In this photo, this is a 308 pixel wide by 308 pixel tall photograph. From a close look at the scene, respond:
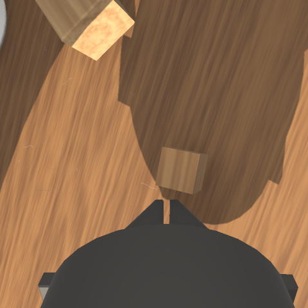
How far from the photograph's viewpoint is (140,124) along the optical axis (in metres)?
0.158

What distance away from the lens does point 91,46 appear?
0.513 feet

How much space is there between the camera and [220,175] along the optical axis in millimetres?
141

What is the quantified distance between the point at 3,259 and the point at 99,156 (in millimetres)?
105

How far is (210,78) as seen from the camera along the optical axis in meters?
0.144

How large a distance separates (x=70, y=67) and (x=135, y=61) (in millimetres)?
45

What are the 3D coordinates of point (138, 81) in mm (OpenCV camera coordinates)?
(-9, -41, 159)

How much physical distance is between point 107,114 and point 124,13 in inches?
2.17

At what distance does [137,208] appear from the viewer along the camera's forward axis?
159 mm

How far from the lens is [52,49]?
183 millimetres

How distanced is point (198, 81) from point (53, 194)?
0.114 m

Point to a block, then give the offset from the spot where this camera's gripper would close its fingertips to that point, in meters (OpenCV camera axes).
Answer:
(181, 170), offset (0.007, -0.022, -0.010)

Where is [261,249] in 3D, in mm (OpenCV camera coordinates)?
(51, 46, 134)

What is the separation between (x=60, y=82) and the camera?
0.180 meters

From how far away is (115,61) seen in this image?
165mm
